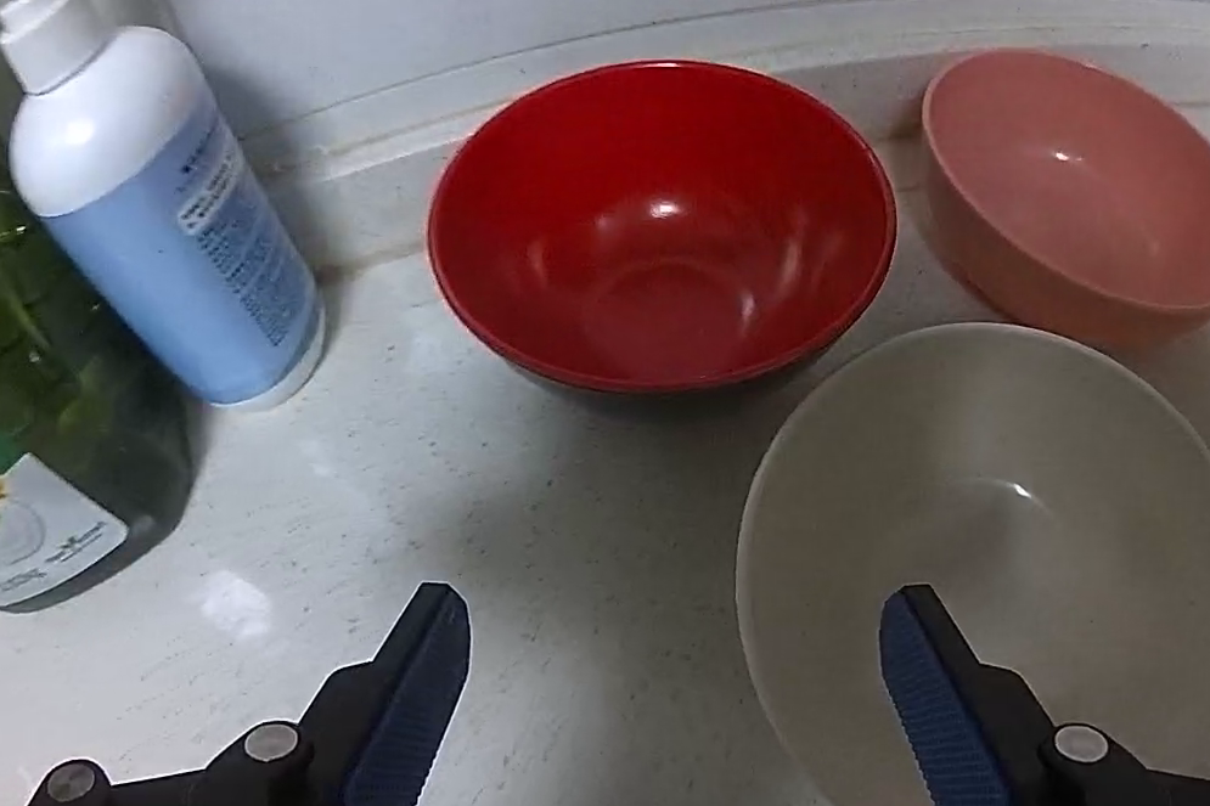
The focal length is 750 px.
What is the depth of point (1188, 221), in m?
0.21
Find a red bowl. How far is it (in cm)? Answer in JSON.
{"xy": [651, 226], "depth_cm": 22.3}
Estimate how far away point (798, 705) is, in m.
0.13
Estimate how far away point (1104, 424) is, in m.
0.16
